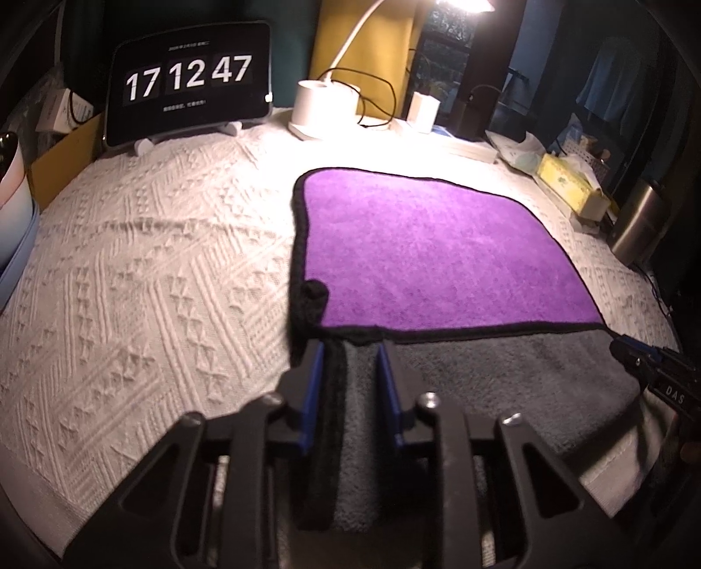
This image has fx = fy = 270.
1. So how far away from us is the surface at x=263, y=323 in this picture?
I'd estimate 13.7 centimeters.
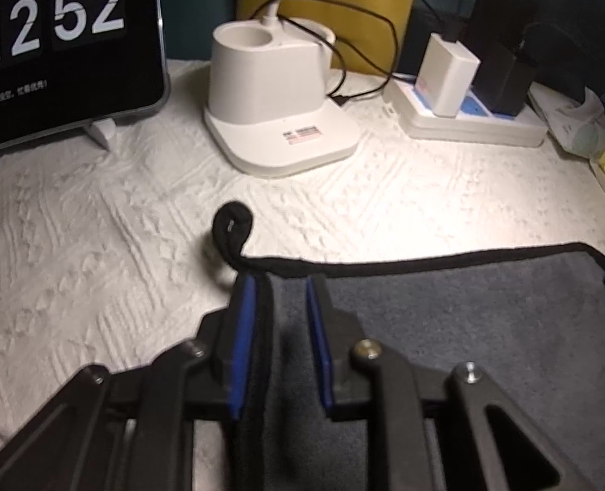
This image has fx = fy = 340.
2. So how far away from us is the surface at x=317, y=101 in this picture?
I'd estimate 23.6 centimeters.
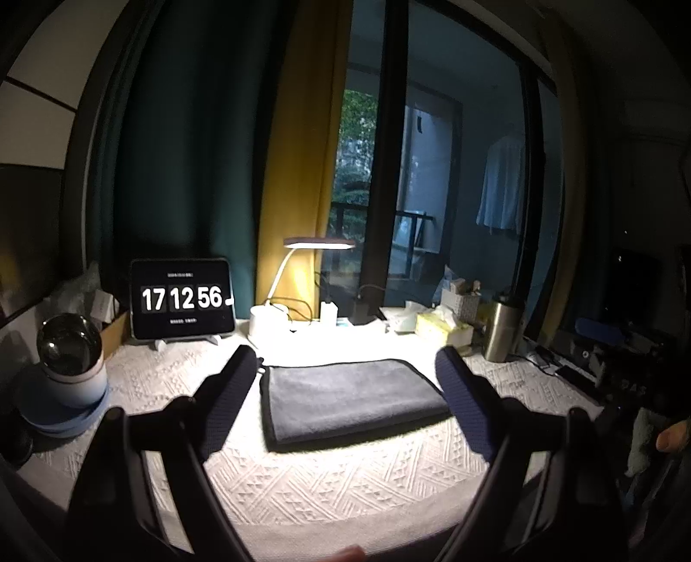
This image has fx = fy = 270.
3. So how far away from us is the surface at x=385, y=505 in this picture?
I'd estimate 21.7 centimeters.
